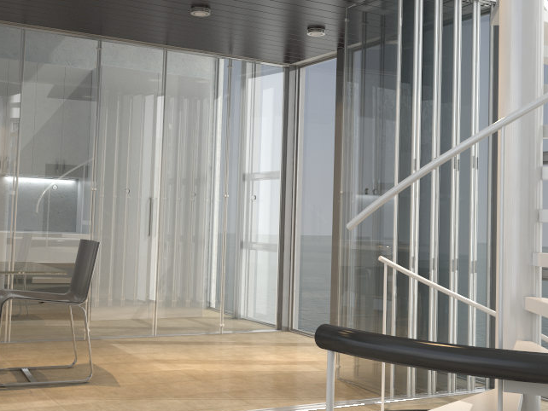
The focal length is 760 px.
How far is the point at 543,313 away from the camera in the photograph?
331 centimetres

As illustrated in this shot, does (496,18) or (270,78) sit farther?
(270,78)

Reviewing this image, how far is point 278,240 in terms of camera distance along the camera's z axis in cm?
768

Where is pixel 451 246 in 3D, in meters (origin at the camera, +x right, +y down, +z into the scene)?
(1.18, 0.27, 5.16)

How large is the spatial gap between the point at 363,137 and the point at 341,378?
1.69 m

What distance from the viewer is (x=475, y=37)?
528 cm

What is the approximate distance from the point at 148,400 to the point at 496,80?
126 inches

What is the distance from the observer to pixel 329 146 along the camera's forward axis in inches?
286

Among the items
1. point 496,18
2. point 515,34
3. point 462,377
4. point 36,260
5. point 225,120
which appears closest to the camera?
point 515,34

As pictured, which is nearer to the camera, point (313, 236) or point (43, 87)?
point (43, 87)

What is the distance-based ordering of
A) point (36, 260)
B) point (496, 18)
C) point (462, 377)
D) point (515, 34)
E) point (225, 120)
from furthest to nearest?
point (225, 120) → point (36, 260) → point (462, 377) → point (496, 18) → point (515, 34)

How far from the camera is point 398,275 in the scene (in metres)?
5.06

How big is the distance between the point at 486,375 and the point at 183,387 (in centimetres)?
274

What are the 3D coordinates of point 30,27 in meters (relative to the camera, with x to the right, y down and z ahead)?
(-2.09, -1.52, 6.30)

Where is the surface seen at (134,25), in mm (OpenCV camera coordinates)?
(-1164, -1508, 6202)

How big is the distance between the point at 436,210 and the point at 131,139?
9.83ft

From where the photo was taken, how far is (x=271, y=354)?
20.8 feet

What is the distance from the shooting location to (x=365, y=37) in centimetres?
527

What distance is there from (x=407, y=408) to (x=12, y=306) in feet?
11.2

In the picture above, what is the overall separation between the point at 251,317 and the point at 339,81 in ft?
8.01

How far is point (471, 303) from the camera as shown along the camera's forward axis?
182 inches

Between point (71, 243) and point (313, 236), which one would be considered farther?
point (313, 236)

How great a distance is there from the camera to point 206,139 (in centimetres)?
720
